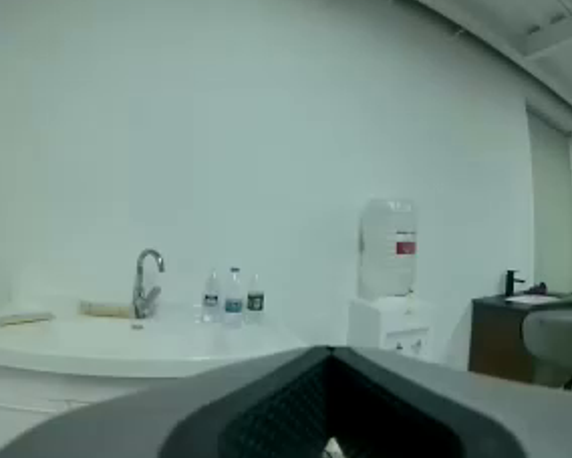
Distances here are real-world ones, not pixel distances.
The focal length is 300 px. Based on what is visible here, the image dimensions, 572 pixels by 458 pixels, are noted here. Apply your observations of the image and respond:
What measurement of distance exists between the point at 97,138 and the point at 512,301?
7.897 feet

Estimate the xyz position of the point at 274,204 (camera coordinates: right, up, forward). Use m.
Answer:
(-0.050, 0.106, 1.339)

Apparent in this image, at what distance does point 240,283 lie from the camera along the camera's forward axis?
1172mm

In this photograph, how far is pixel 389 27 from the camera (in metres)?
1.565

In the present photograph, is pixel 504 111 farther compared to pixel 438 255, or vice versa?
pixel 504 111

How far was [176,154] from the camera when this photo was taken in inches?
47.25

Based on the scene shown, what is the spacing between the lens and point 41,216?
3.386 feet

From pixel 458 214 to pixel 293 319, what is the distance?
1.205 meters

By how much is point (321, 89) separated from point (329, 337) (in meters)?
1.222

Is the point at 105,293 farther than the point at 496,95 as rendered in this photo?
No

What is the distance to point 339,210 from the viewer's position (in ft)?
4.727

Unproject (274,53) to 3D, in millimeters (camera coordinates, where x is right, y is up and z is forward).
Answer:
(-70, 846, 1331)

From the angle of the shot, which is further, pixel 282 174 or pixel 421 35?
pixel 421 35

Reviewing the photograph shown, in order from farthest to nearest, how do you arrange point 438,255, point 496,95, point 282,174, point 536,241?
point 536,241 → point 496,95 → point 438,255 → point 282,174

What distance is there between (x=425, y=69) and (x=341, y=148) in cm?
89.7

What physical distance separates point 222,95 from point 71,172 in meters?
0.696

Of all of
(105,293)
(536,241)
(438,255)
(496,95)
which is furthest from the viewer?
(536,241)

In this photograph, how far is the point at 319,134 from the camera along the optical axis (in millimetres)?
1405

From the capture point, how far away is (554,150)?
2526 millimetres

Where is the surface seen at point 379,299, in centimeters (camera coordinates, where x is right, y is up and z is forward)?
(41.9, -32.7, 132.9)

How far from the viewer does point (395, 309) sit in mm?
1225

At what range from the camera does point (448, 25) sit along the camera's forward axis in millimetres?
1755

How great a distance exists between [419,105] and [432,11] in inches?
33.97
